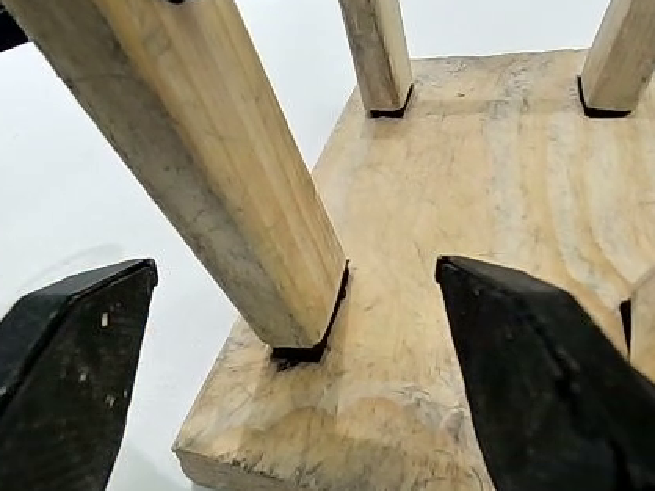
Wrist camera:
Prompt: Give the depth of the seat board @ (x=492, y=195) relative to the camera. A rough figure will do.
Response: 7 in.

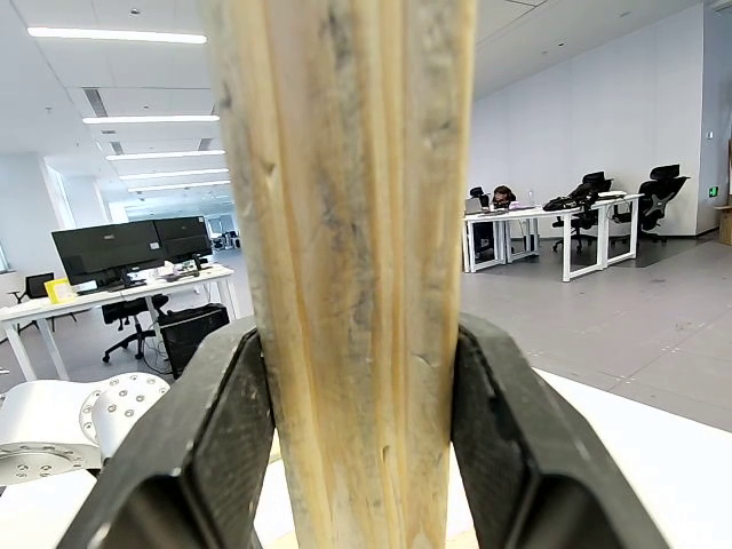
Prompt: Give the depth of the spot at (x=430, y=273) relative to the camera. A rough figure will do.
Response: 3 in.

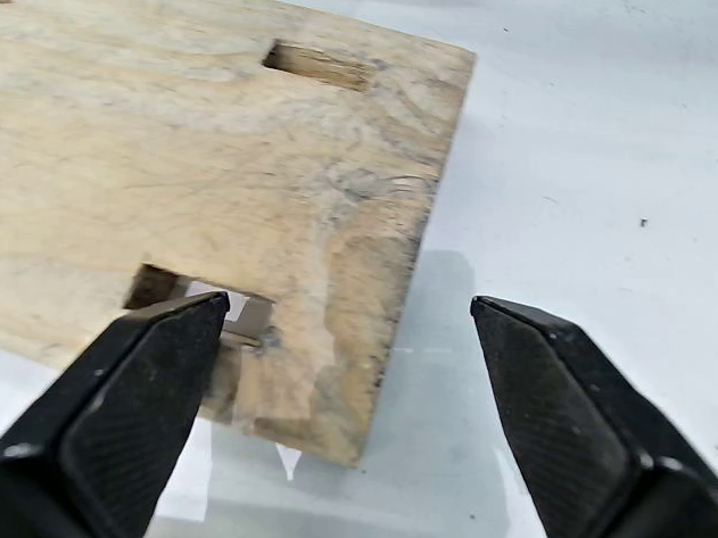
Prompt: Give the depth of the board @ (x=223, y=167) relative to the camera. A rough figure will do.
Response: 4 in.

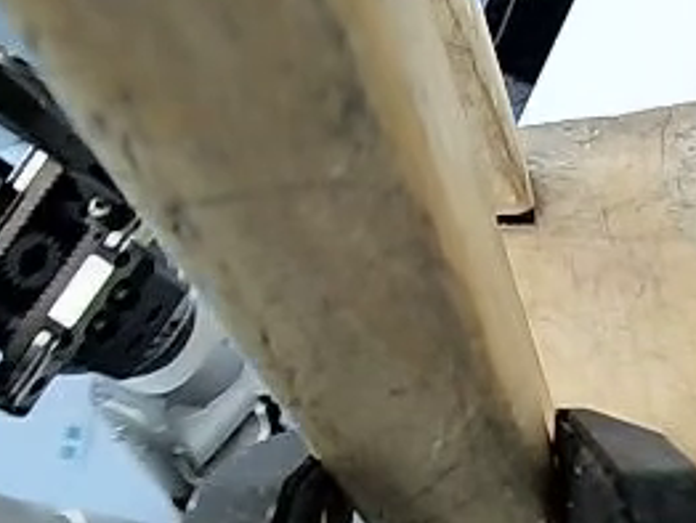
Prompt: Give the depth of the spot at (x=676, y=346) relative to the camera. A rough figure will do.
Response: 6 in.

